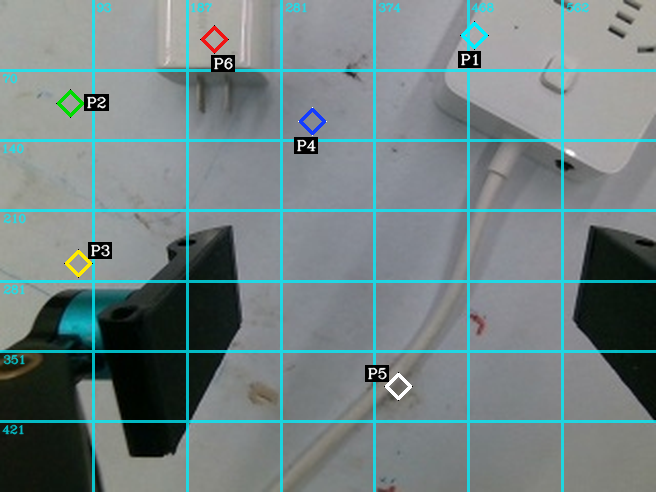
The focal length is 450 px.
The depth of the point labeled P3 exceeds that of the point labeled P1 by 6 centimetres.
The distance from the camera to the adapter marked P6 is 19 centimetres.
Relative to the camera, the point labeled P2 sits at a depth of 23 centimetres.
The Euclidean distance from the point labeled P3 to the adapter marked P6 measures 13 centimetres.
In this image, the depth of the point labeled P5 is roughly 22 centimetres.
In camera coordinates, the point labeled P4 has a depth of 22 centimetres.
